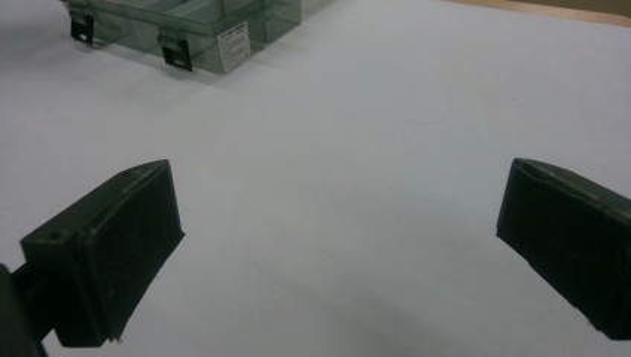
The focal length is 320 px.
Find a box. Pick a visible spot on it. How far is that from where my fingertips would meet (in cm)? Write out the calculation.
Where the fingertips would meet: pixel (340, 197), depth ~ 11.2 cm
Box: pixel (185, 23), depth ~ 23.7 cm
Ahead = object depth - fingertip depth = 23.7 - 11.2 = 12.5 cm
Right of the fingertips ~ -10.4 cm
Down from the fingertips ~ -12.1 cm
Total distance = sqrt(ahead**2 + right**2 + down**2) = sqrt(12.5**2 + (-10.4)**2 + (-12.1)**2) = 20.3 cm
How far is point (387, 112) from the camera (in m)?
0.225
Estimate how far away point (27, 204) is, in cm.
17.4
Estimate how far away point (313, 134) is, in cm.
21.1
